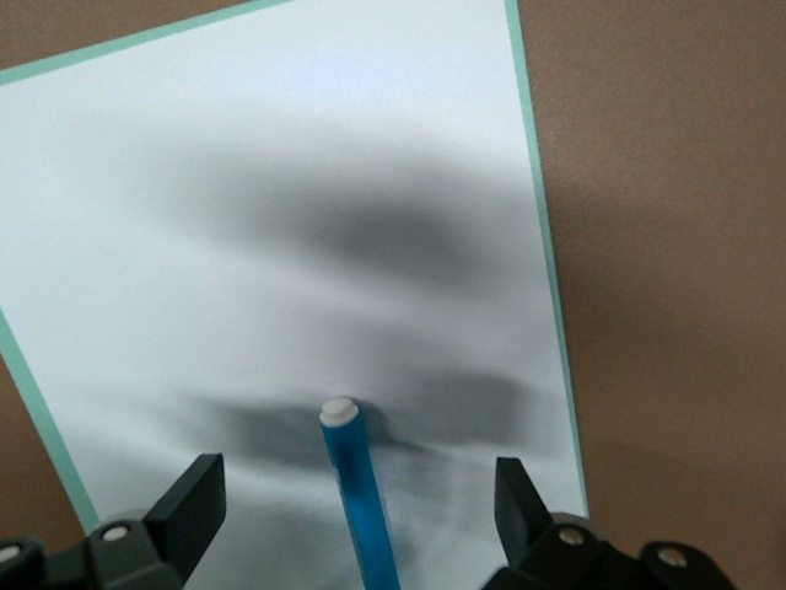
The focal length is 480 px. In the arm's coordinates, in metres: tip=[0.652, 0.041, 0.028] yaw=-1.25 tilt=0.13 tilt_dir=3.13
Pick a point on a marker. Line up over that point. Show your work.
Marker: pixel (357, 498)
Spot straight below the gripper: (370, 437)
Offset right in the image ≈ -0.005 m
Offset up in the image ≈ -0.024 m
Image right, in the arm's axes = (cos(yaw), sin(yaw)) = (cos(-1.25), sin(-1.25)) = (0.315, -0.949)
Image up, in the arm's axes = (-sin(yaw), cos(yaw)) = (0.949, 0.315)
Move = offset right × image right + offset up × image up = -0.005 × (0.315, -0.949) + (-0.024) × (0.949, 0.315) = (-0.024, -0.003) m
Goal = tip + move = (0.652, 0.041) + (-0.024, -0.003) = (0.628, 0.038) m
Distance to move = √((-0.024)² + (-0.003)²) = 0.024 m
Lined up already (within 0.02 m)? 0.024 ≥ 0.02, so no
